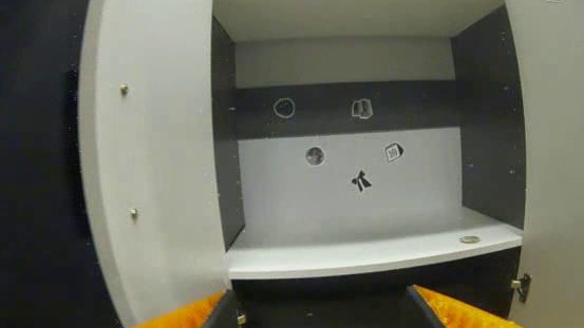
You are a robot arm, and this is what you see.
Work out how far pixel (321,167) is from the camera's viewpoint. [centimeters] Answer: 67 centimeters.
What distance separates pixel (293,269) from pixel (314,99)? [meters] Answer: 0.38 meters.
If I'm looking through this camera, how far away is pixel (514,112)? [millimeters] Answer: 436 millimeters.
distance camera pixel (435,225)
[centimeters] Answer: 56 centimeters.
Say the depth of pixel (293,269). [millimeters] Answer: 424 millimeters.
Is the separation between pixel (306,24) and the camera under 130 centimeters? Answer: Yes.
